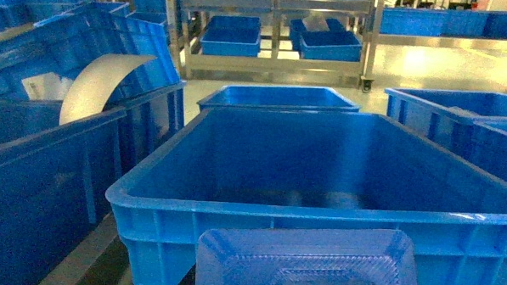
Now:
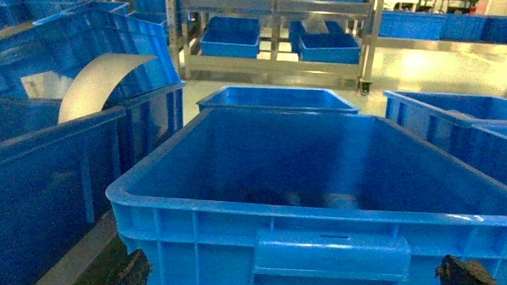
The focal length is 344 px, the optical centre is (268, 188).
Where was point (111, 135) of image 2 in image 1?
[112, 136]
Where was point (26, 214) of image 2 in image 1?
[28, 216]
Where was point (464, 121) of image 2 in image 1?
[466, 118]
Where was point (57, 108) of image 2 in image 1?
[58, 109]
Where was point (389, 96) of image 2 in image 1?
[390, 93]
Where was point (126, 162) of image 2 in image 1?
[127, 163]
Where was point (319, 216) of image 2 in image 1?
[319, 216]
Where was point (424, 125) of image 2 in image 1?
[425, 122]
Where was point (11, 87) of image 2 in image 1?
[12, 89]
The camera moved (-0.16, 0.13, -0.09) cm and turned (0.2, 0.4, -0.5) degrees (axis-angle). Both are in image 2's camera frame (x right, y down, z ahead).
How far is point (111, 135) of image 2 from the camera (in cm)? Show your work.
In image 1: (112, 136)
Lens distortion: small
Corrected for the turn = (112, 136) rotated by (-0.2, -0.4, 0.5) degrees = (110, 136)
Shift in x = 110 - 111 = -1 px, too small to triangulate
Depth ≈ 56.7 cm
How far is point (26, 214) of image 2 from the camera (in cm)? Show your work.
In image 1: (28, 216)
Lens distortion: small
Corrected for the turn = (28, 216) rotated by (-0.2, -0.4, 0.5) degrees = (24, 215)
Shift in x = 24 - 26 = -2 px, too small to triangulate
Depth ≈ 37.1 cm
